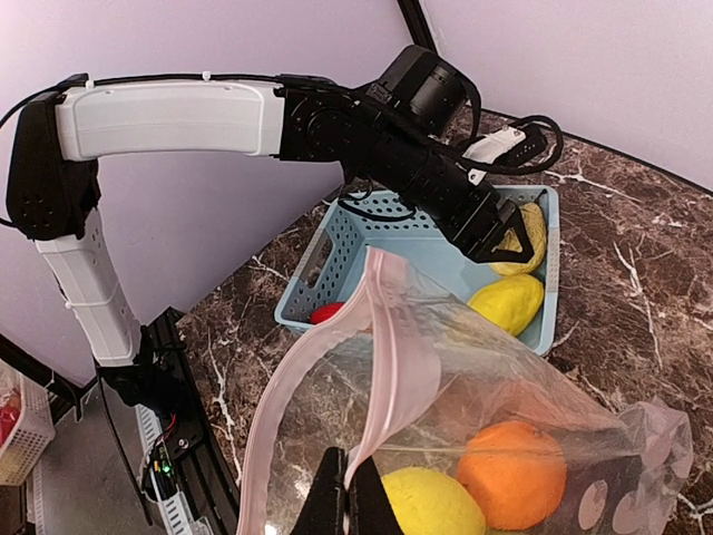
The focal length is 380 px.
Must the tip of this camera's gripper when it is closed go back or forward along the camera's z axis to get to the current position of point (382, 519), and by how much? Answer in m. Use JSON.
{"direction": "back", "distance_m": 0.033}

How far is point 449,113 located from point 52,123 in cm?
31.3

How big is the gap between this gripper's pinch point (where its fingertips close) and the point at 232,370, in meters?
0.46

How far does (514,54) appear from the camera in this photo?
1.776 feet

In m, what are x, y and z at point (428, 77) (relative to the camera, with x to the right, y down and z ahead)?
(0.067, -0.155, 0.279)

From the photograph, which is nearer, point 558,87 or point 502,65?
point 558,87

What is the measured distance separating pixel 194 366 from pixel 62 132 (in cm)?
42.0

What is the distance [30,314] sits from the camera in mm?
523

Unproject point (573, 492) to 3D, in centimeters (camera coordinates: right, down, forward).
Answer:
(19.3, 19.0, 24.6)

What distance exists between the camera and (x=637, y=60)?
360mm

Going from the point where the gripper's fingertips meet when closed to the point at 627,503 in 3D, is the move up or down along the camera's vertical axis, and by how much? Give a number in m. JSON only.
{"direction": "down", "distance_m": 0.148}

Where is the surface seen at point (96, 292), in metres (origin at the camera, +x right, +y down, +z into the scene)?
(-0.254, 0.025, 0.332)

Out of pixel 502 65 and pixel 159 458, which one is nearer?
pixel 159 458

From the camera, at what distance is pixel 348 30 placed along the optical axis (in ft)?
2.00

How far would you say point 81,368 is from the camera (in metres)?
0.61

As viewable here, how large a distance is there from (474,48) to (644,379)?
61.5 centimetres

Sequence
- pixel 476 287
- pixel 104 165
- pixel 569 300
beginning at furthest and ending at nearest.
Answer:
pixel 104 165
pixel 476 287
pixel 569 300

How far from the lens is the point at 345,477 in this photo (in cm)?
8.1

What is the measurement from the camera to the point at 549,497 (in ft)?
0.60

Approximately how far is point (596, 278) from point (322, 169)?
1.705 ft

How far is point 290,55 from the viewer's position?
578 millimetres

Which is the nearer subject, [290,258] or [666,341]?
[666,341]

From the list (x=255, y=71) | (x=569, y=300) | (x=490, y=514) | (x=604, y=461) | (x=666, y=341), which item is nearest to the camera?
(x=490, y=514)

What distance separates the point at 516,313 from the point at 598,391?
0.387 ft

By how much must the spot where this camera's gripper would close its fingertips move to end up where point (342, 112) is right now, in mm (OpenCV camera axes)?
(-3, -168, 175)

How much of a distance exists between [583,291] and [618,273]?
5.3 cm

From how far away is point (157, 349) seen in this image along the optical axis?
1.956ft
